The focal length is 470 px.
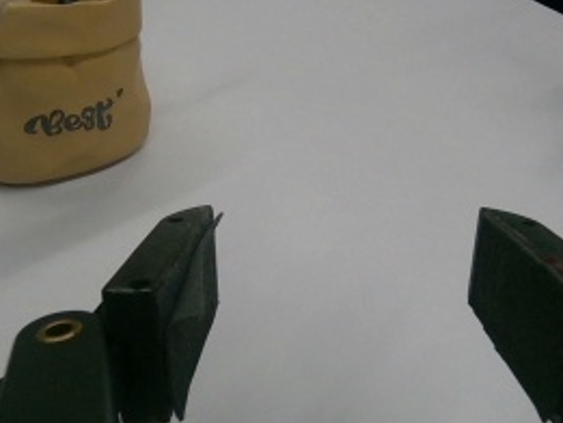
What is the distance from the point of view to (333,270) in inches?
7.95

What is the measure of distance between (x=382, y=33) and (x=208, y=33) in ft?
0.472

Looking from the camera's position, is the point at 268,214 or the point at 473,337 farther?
the point at 268,214

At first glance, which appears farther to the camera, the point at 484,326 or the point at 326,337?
the point at 326,337

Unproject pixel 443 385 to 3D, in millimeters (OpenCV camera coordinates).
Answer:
(61, 66, 173)

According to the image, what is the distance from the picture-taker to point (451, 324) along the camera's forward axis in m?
0.193

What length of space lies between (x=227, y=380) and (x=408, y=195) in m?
0.138

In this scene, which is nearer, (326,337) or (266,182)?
(326,337)

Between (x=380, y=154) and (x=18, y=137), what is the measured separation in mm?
178

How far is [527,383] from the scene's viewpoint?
80 millimetres

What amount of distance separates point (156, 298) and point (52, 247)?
0.446ft

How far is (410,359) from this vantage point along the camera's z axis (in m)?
0.179

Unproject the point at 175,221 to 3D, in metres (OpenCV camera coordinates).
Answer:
(-0.021, 0.002, 0.096)

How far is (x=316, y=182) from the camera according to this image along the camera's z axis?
0.240 metres

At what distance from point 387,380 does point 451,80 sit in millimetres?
251

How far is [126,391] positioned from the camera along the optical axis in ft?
0.240

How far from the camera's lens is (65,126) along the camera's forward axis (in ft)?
0.616

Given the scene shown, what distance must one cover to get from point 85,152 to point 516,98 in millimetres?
302

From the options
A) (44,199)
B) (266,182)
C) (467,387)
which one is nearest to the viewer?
(467,387)

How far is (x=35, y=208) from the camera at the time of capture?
0.645ft

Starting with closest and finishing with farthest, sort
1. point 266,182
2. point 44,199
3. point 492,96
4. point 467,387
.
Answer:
point 467,387, point 44,199, point 266,182, point 492,96

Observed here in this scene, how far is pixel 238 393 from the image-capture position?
0.158 metres

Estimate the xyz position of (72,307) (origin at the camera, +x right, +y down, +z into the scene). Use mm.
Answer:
(-74, 34, 169)
